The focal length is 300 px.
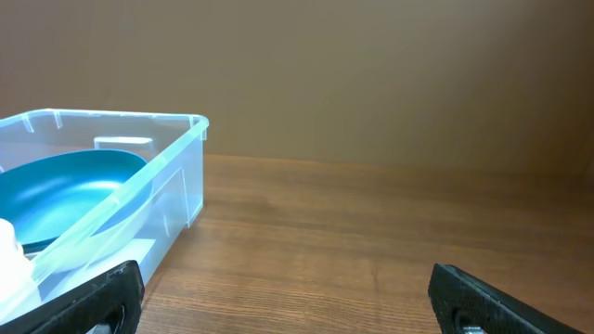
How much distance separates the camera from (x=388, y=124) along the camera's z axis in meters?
0.596

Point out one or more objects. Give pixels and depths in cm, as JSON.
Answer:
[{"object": "blue bowl", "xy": [64, 190], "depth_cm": 42.1}, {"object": "container", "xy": [171, 195], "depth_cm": 35.2}]

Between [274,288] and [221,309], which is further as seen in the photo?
[274,288]

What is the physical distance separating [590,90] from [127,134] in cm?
79.3

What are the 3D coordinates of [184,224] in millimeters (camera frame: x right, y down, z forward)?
(-150, 79, 410)

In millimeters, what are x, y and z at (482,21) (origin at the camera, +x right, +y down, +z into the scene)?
(317, -244, 504)

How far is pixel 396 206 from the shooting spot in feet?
1.590

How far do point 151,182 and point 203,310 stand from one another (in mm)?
138

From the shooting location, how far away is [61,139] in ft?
1.512

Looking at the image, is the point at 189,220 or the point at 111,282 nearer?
the point at 111,282

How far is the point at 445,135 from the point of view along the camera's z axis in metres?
0.596

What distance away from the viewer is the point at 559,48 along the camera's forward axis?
51.3 cm

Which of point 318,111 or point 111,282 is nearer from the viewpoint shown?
point 111,282

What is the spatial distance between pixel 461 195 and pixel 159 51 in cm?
61.2

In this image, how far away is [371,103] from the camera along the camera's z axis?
580 millimetres

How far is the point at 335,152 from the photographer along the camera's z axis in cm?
63.2

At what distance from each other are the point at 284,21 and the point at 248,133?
225 millimetres

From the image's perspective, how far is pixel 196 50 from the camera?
22.14 inches
